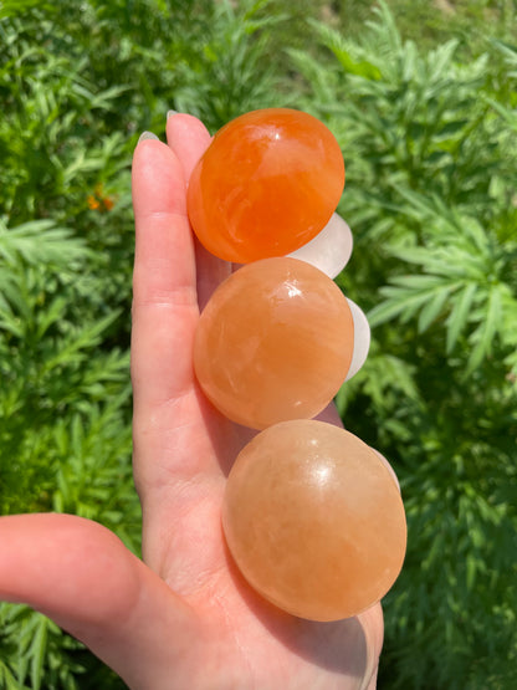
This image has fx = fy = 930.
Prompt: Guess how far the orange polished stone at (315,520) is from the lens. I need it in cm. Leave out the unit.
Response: 23.5

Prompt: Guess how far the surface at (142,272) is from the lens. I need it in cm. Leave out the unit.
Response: 27.1

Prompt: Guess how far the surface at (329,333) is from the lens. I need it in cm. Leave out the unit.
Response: 26.5

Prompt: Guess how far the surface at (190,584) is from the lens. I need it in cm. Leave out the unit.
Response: 23.8

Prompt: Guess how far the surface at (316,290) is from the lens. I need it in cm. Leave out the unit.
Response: 26.5

